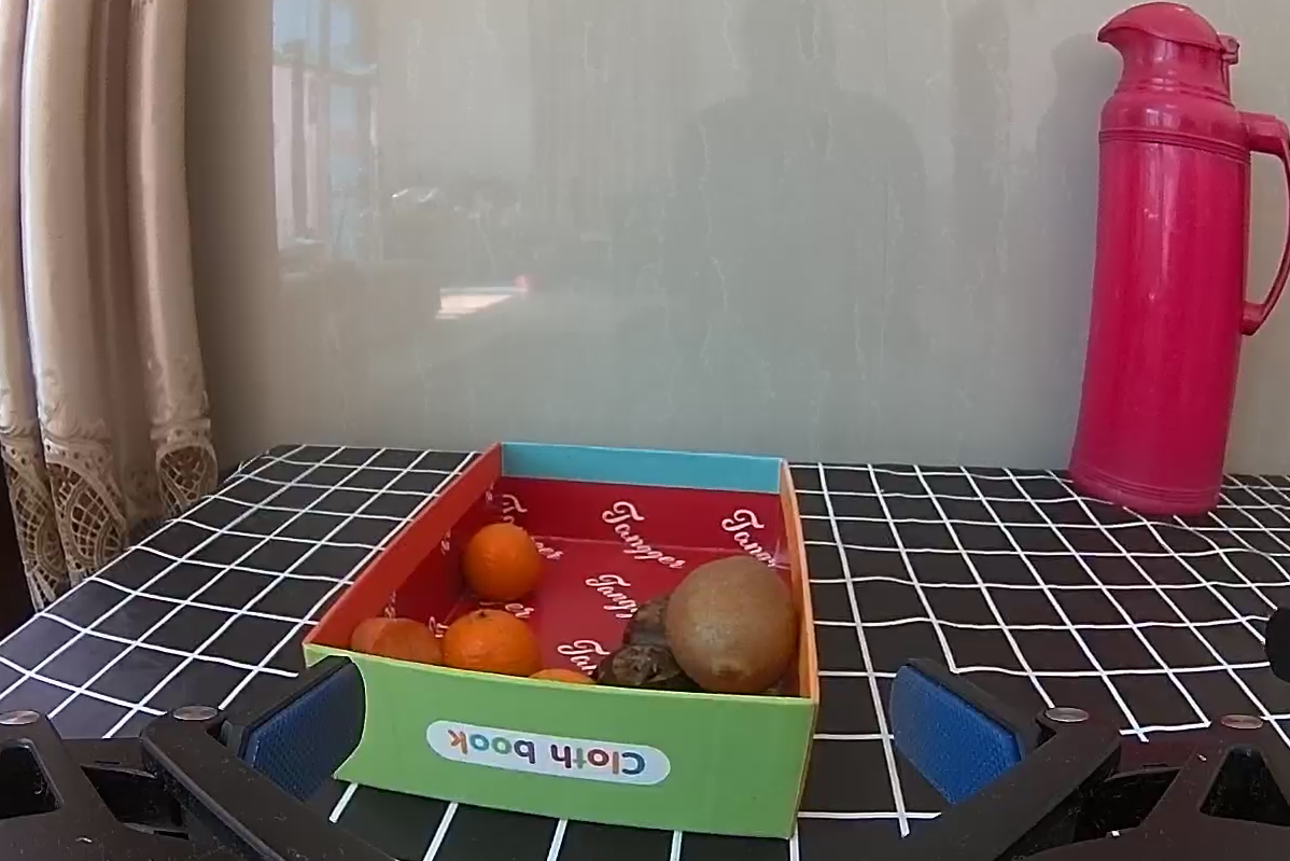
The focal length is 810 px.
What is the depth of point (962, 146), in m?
0.565
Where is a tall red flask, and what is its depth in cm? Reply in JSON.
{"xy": [1172, 311], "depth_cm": 47.4}
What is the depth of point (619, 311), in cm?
64.2
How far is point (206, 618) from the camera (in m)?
0.368
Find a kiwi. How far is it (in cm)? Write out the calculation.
Position in the image: (729, 613)
Edges: (666, 636), (796, 617)
Size in the image = √((796 − 666)² + (636 − 617)²) = 131 px
Real size ≈ 4.7 cm
Depth = focal length × real size ÷ size in the image = 810 × 4.7 ÷ 131 = 29.1 cm
